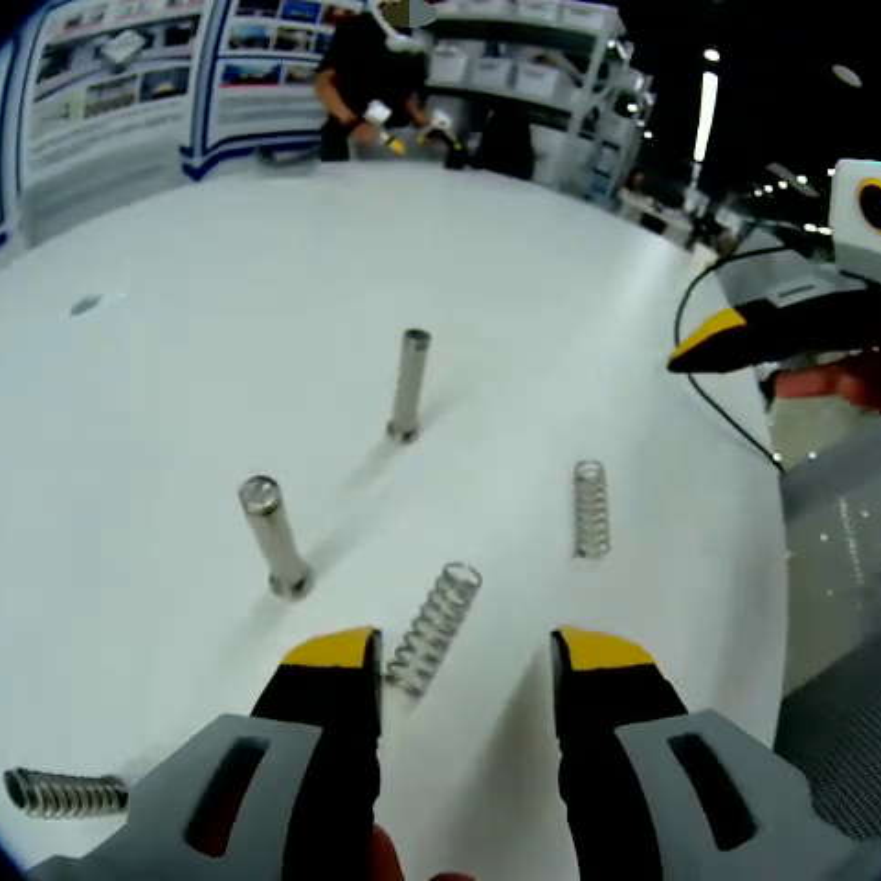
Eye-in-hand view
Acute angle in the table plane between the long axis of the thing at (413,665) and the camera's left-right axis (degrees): 63
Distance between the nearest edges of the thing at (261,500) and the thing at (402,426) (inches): 3.2
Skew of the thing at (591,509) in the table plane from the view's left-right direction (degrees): 85
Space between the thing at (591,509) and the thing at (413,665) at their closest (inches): 1.9
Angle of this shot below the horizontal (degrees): 45
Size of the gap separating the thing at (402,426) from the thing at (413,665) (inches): 2.7
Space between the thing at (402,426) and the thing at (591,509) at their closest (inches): 3.2
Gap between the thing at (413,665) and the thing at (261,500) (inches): 1.6
